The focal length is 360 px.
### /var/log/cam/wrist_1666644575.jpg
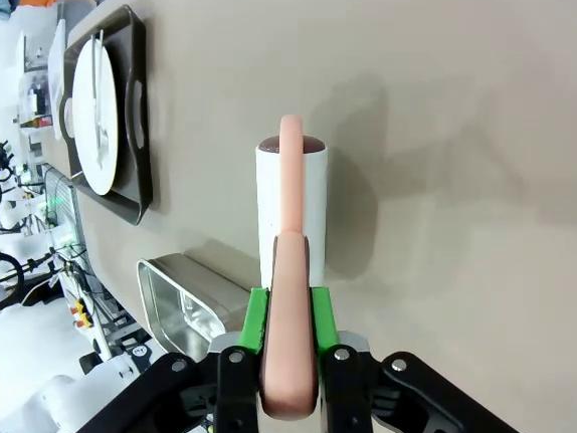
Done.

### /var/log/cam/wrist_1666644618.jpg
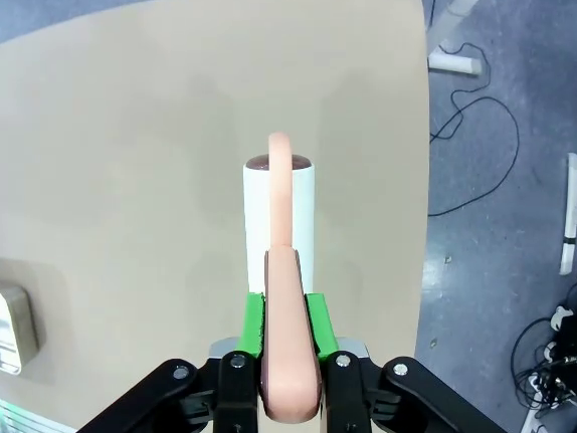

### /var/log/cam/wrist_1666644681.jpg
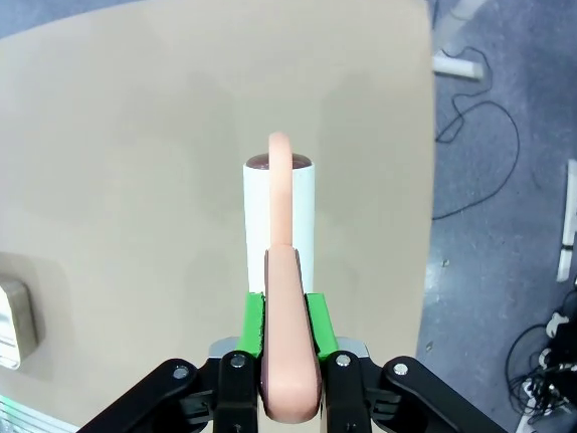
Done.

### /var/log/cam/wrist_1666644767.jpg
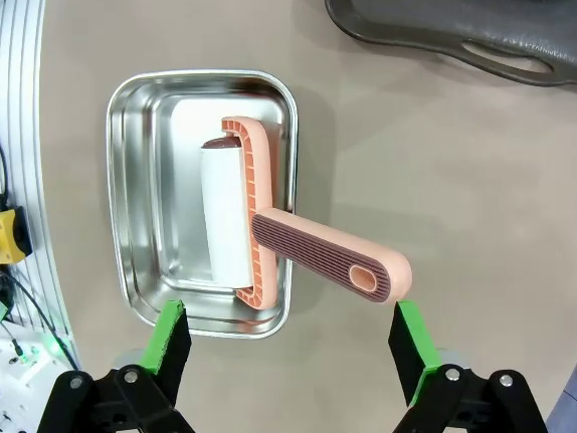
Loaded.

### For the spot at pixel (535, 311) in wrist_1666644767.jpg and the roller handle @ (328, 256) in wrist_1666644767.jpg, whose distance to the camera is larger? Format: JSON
{"result": "spot at pixel (535, 311) in wrist_1666644767.jpg"}

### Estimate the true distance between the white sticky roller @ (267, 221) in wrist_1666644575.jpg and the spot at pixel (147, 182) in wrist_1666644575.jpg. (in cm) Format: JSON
{"result_cm": 28.9}

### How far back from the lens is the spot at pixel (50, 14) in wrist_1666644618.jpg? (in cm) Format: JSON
{"result_cm": 119.7}

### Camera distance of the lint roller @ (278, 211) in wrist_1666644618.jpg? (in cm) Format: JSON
{"result_cm": 17.9}

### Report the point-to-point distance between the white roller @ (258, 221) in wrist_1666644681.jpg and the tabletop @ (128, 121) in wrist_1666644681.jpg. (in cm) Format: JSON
{"result_cm": 26.8}

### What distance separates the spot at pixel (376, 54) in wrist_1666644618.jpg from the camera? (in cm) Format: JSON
{"result_cm": 35.2}

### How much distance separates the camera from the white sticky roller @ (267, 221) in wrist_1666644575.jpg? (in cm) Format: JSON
{"result_cm": 20.8}

